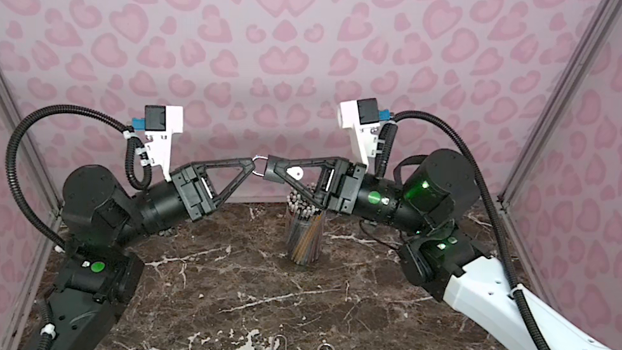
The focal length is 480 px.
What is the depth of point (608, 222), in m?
0.93
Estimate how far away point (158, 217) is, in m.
0.57
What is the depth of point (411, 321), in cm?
100.4
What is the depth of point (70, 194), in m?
0.50
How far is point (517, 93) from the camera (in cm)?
104.0
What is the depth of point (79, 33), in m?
0.93
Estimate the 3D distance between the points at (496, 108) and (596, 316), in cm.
48.5
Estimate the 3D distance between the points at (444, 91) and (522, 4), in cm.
20.5
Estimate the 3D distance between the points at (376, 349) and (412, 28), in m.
0.64
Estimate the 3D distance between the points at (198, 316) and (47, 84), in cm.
58.9
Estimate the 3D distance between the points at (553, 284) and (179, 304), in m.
0.86
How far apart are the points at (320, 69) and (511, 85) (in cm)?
41.9
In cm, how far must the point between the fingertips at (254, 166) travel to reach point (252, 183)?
2.2
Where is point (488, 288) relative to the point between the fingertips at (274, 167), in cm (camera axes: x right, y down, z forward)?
23.3, 14.5, -7.5
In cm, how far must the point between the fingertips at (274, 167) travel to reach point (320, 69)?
48.9
